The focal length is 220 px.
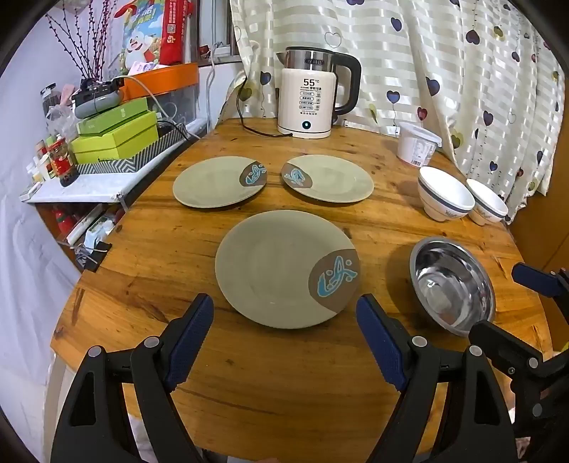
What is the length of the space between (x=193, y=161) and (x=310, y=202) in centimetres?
26.5

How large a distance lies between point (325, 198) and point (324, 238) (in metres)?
0.073

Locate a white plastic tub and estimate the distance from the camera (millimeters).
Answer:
(416, 146), 408 millimeters

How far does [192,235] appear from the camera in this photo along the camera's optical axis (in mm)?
260

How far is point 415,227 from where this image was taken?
0.948 ft

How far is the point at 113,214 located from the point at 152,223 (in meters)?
0.510

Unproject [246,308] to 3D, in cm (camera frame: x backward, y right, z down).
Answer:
(-18.6, -3.2, 6.2)

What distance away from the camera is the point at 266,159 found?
40.6 cm

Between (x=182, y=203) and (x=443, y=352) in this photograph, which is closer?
(x=443, y=352)

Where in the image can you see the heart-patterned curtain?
[462, 89]

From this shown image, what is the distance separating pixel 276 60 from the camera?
19.31 inches

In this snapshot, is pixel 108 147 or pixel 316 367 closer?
pixel 316 367

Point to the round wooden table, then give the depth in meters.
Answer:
[249, 374], 0.154 meters

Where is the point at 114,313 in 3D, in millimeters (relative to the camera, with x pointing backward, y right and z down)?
(-176, -184, 82)

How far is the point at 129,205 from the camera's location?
39.5 centimetres

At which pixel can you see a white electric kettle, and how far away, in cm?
[309, 104], 44.3 cm

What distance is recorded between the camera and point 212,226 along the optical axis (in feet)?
0.894

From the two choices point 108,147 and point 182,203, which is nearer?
point 182,203

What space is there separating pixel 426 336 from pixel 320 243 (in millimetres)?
160

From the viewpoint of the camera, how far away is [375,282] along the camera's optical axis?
221mm

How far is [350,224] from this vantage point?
0.284m
